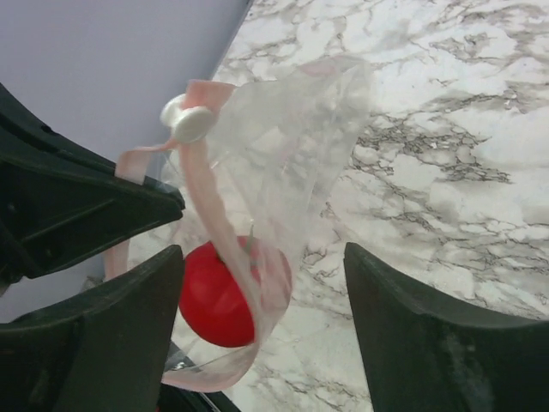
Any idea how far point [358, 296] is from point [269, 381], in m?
Around 0.344 m.
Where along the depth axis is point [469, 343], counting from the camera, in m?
Around 0.053 m.
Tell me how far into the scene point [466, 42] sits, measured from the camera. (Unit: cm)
Around 42.0 cm.
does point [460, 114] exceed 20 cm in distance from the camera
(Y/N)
Y.
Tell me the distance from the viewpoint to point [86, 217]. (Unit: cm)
Around 18.0 cm.
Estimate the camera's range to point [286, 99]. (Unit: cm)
Around 54.4 cm.
